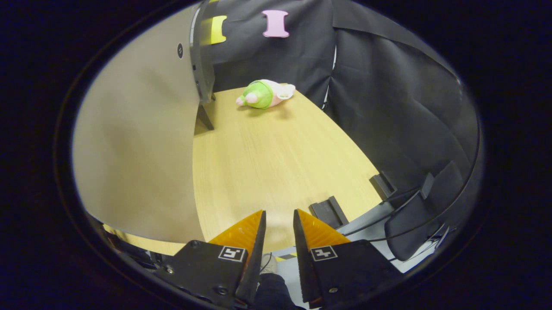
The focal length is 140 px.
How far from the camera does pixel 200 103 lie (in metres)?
0.277

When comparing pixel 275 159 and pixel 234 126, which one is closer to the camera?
pixel 275 159

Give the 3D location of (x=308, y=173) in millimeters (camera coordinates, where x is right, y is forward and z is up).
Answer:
(67, 282, -35)

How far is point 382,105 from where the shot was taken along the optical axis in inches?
23.00

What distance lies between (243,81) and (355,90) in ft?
2.300

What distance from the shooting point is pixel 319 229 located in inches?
3.93

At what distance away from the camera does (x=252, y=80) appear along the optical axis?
0.668 metres

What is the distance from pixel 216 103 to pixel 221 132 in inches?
8.47

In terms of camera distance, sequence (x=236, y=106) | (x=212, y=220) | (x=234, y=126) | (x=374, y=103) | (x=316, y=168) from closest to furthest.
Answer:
(x=212, y=220) < (x=316, y=168) < (x=234, y=126) < (x=236, y=106) < (x=374, y=103)

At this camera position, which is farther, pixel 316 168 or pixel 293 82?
pixel 293 82

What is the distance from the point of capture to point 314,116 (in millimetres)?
412

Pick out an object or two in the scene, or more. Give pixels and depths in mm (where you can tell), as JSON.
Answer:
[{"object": "green plush toy", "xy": [263, 94], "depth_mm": 362}, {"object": "open door", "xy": [137, 142]}]

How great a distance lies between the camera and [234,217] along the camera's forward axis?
0.726ft

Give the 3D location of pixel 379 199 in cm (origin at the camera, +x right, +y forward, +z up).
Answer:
(23.1, 23.3, -10.7)

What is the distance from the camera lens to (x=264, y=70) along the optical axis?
64.3 centimetres

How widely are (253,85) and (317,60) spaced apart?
631 mm

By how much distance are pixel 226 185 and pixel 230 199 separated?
37 mm

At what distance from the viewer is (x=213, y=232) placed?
0.650 ft
